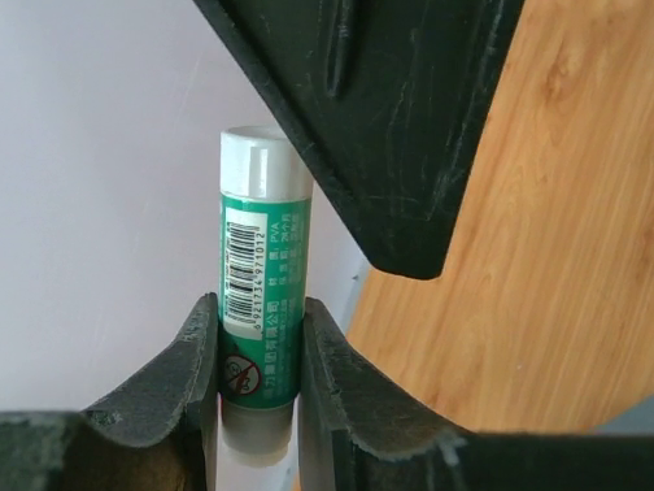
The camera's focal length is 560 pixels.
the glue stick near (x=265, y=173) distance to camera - 10.7 centimeters.
